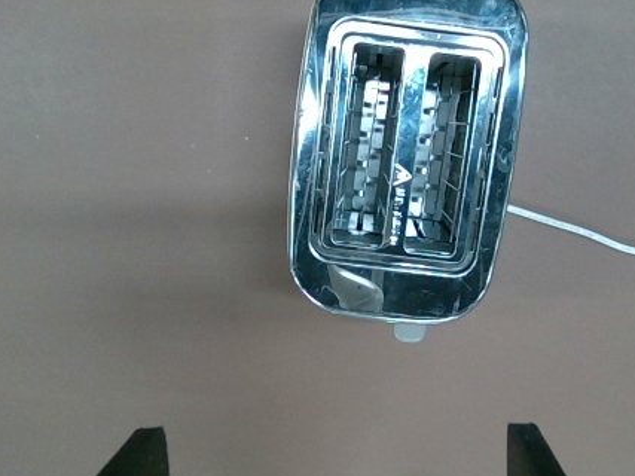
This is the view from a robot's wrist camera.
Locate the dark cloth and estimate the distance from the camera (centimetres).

This image doesn't seem to have a dark cloth in it.

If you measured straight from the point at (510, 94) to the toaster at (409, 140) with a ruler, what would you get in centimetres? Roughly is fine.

8 cm

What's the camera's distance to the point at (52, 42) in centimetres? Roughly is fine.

58 cm

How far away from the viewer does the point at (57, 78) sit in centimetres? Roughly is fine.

59 cm

